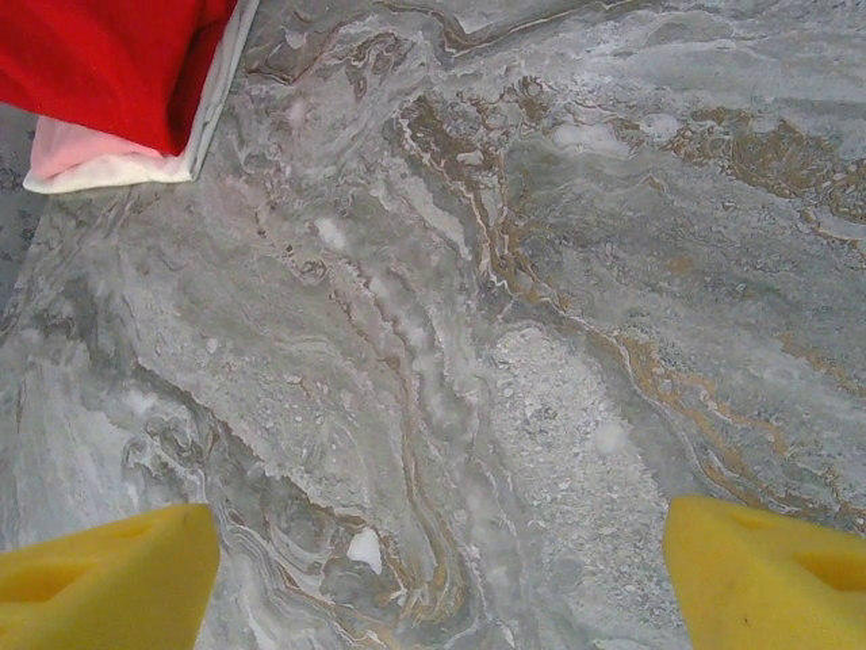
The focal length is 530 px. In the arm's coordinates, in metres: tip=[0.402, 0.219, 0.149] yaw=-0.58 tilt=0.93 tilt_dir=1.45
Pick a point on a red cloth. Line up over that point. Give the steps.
Red cloth: at (118, 68)
Going straight down, the gripper lands at: (616, 522)
Gap right in the picture: about -0.283 m
Gap up in the picture: about 0.304 m
Picture right, in the arm's axes = (cos(yaw), sin(yaw)) = (cos(-0.58), sin(-0.58)) = (0.836, -0.548)
Picture up, in the arm's axes = (-sin(yaw), cos(yaw)) = (0.548, 0.836)
Move = gap right * picture right + gap up * picture up = -0.283 * (0.836, -0.548) + 0.304 * (0.548, 0.836) = (-0.070, 0.409) m
New position = tip + move = (0.402, 0.219) + (-0.070, 0.409) = (0.332, 0.628) m
Length of the move = sqrt((-0.070)^2 + 0.409^2) = 0.415 m
Lined up before the move (within 0.02 m)? 0.415 >= 0.02, so no
